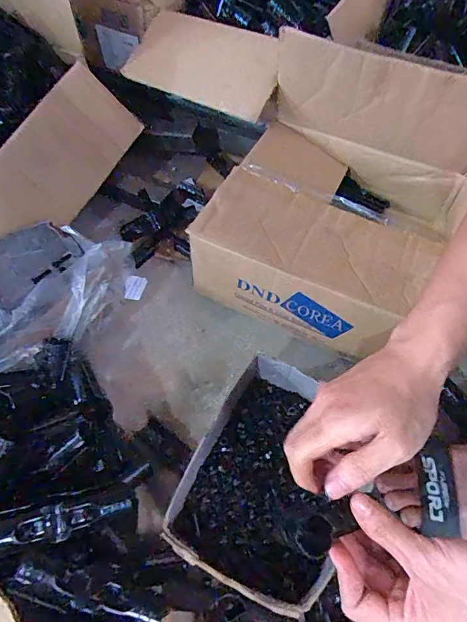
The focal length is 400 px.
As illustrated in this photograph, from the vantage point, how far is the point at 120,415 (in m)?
0.514

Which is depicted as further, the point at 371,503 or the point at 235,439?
the point at 235,439

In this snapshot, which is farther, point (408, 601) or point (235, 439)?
point (235, 439)

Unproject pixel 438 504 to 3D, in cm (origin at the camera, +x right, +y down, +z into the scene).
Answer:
(21.1, 19.9, 42.4)

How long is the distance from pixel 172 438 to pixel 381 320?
284 millimetres

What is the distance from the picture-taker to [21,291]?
2.085 feet

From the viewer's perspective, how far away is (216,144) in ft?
2.549

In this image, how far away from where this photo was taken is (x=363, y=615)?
28.8cm

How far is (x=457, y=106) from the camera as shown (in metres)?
0.471

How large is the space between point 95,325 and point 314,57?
46.2 cm

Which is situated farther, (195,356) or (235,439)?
(195,356)

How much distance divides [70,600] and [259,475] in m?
0.202

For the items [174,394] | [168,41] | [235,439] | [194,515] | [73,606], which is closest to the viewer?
[73,606]

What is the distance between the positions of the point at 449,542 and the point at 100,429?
36.1cm

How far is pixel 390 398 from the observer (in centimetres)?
30.2

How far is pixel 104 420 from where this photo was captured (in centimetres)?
48.3

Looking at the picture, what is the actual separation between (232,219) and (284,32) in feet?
0.827

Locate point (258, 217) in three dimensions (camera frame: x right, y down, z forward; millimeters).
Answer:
(32, -121, 513)

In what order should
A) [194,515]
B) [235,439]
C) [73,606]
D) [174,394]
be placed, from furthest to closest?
1. [174,394]
2. [235,439]
3. [194,515]
4. [73,606]

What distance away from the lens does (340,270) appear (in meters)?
0.476

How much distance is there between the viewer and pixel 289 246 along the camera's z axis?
491 millimetres

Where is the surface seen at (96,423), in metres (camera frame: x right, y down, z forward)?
(-0.159, 0.130, 0.478)

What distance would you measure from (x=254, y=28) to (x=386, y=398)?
587 millimetres
